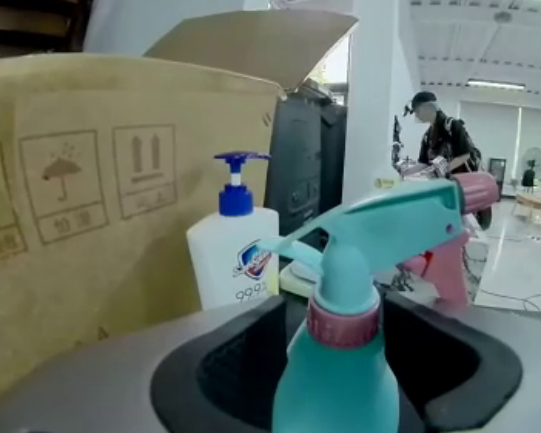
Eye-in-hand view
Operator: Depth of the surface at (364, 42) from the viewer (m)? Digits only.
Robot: 0.973
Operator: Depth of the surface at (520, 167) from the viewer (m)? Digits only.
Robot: 3.170
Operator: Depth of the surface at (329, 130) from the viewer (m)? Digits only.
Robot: 1.297
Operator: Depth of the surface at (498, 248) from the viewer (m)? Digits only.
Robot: 2.231
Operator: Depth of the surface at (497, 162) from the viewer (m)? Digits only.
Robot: 3.477
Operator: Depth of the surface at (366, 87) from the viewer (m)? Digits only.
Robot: 1.043
